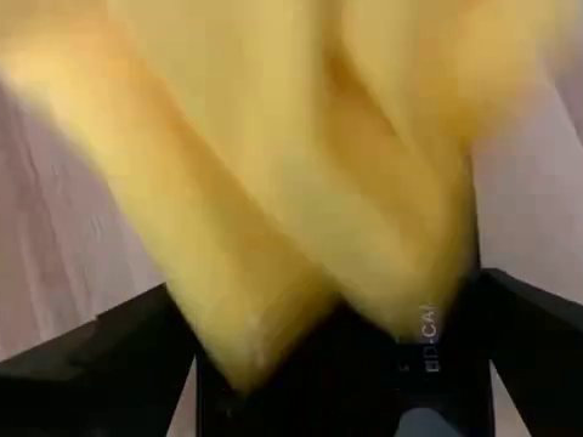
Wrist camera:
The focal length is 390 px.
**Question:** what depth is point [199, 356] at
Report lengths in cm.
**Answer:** 9.6 centimeters

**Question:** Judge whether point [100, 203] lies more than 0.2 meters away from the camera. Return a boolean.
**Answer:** False

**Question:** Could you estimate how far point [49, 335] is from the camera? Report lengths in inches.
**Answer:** 4.4 inches

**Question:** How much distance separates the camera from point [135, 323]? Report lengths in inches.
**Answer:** 2.9 inches

